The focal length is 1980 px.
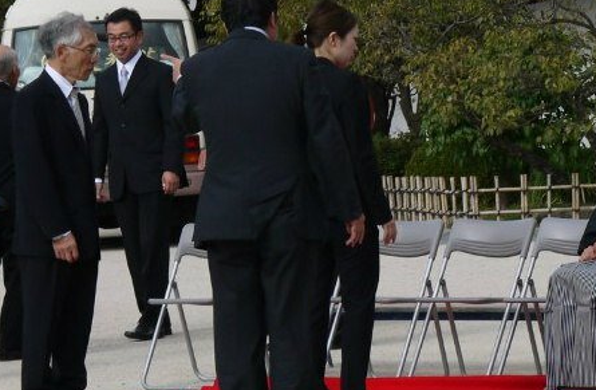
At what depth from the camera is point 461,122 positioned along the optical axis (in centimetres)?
2187

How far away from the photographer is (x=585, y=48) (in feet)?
66.8

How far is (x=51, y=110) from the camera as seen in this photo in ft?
27.1

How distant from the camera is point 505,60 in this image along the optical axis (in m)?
19.8

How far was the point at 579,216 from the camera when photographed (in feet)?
69.9

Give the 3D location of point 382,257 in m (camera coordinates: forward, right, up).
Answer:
(17.21, 0.73, -0.55)

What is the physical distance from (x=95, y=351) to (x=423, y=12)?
10.6 meters

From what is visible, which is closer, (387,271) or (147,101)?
(147,101)

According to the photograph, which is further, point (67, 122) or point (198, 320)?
point (198, 320)

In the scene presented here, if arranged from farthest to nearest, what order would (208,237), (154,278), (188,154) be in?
(188,154)
(154,278)
(208,237)

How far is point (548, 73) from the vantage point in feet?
64.3

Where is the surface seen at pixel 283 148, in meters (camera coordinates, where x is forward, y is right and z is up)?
(7.11, -0.05, 0.17)

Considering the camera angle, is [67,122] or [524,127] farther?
[524,127]

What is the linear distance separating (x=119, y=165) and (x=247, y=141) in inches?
190

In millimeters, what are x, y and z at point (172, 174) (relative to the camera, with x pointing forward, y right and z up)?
(11457, -726, 116)

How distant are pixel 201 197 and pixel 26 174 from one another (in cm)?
127

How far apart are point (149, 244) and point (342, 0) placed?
12.8 metres

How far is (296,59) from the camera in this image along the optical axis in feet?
23.5

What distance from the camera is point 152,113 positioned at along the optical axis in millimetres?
11876

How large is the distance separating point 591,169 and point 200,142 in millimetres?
4716

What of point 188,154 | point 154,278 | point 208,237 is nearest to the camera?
point 208,237

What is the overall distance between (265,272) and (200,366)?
3.42 m

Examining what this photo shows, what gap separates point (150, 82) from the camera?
39.1ft
